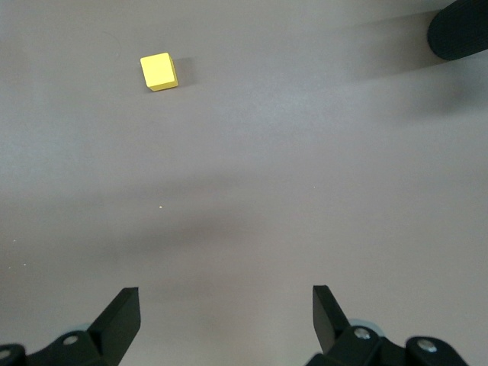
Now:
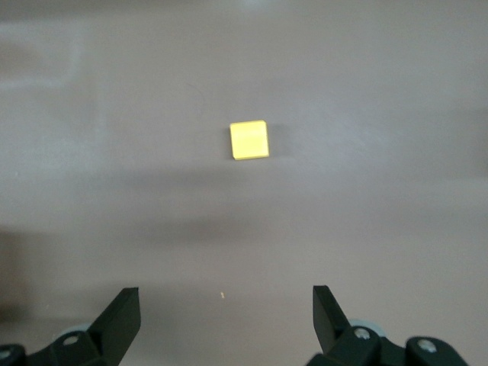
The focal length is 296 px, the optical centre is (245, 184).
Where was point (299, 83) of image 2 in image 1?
[196, 21]
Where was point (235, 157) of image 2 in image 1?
[150, 87]
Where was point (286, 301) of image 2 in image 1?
[212, 203]
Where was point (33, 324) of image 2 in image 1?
[4, 257]
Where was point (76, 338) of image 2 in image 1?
on the gripper
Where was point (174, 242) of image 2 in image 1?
[113, 168]
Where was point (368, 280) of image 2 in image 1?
[274, 177]
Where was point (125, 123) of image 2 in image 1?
[55, 72]
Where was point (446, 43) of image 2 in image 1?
out of view
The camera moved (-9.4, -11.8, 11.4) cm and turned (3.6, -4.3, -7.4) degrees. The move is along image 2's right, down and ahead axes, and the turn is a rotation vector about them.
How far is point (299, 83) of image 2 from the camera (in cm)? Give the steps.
In image 1: (196, 21)
Lens distortion: small
Without the rotation = (196, 21) rotated by (-3.6, 4.3, 7.4) degrees = (239, 42)
Parallax in x = 239 − 299 = -60 px
Pixels from centre = 239 − 245 = -6 px
Depth = (focal length × move right − pixels from centre × move ahead) ÷ parallax = (296 × (-9.4) − (-6) × 11.4) ÷ (-60) = (-2782.4 − (-68.4)) ÷ (-60) = -2714 ÷ (-60) = 45.2 cm
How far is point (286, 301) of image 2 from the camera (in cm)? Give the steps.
In image 1: (212, 203)
Lens distortion: small
Without the rotation = (212, 203) rotated by (-3.6, 4.3, 7.4) degrees = (231, 219)
Parallax in y = 219 − 301 = -82 px
Pixels from centre = 219 − 184 = 35 px
Depth = (focal length × move down − pixels from centre × move ahead) ÷ parallax = (296 × (-11.8) − 35 × 11.4) ÷ (-82) = (-3492.8 − 399) ÷ (-82) = -3891.8 ÷ (-82) = 47.5 cm
